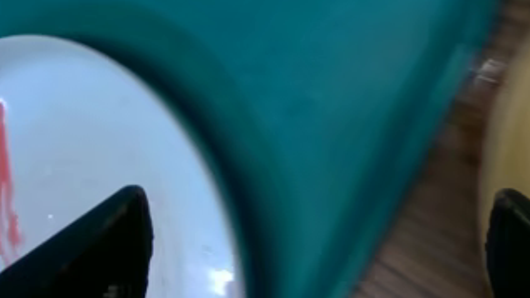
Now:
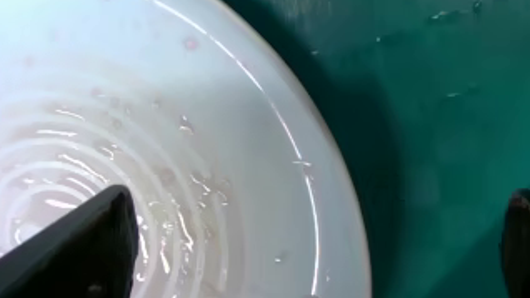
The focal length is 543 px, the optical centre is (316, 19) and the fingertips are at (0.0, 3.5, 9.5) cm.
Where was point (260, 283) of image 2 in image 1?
[195, 274]
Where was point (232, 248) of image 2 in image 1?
[174, 248]
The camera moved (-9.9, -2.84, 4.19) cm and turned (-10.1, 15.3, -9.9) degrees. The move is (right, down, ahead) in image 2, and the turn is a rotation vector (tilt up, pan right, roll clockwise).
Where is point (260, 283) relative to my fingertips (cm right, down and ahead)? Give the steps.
Same point in image 1: (195, 274)
Lens distortion: small
Without the rotation = (195, 274) rotated by (10.1, -15.3, 9.9) degrees = (5, 148)
Shift in x = 5 - 260 = -255 px
Pixels from centre = 5 - 316 = -311 px
Depth = (focal length · move right - pixels from centre · move ahead) / shift = (543 · (-9.9) - (-311) · 4.19) / (-255) = (-5375.7 - (-1303.09)) / (-255) = -4072.61 / (-255) = 16.0 cm
Right of the camera = (x - centre x) · depth / focal length = (260 - 316) · 16.0 / 543 = -1.7 cm
Down from the camera = (y - centre y) · depth / focal length = (283 - 19) · 16.0 / 543 = 7.8 cm
Offset = (right, down, depth) - fingertips = (-1.7, 7.8, 16.0) - (0.0, 3.5, 9.5) = (-1.7, 4.3, 6.5) cm
Between the fingers? no
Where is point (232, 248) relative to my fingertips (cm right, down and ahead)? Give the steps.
Same point in image 1: (174, 248)
Lens distortion: small
Without the rotation = (174, 248) rotated by (10.1, -15.3, 9.9) degrees = (-16, 120)
Shift in x = -16 - 232 = -248 px
Pixels from centre = -16 - 316 = -332 px
Depth = (focal length · move right - pixels from centre · move ahead) / shift = (543 · (-9.9) - (-332) · 4.19) / (-248) = (-5375.7 - (-1391.08)) / (-248) = -3984.62 / (-248) = 16.1 cm
Right of the camera = (x - centre x) · depth / focal length = (232 - 316) · 16.1 / 543 = -2.5 cm
Down from the camera = (y - centre y) · depth / focal length = (248 - 19) · 16.1 / 543 = 6.8 cm
Offset = (right, down, depth) - fingertips = (-2.5, 6.8, 16.1) - (0.0, 3.5, 9.5) = (-2.5, 3.3, 6.6) cm
Between the fingers? no
